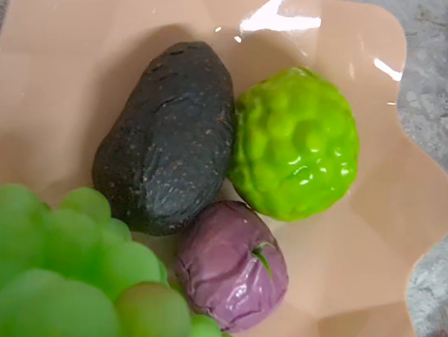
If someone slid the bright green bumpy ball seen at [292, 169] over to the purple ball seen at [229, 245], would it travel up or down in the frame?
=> down
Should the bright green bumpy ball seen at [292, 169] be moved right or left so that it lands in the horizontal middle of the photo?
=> left
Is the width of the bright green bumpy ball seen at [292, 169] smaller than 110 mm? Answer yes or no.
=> yes
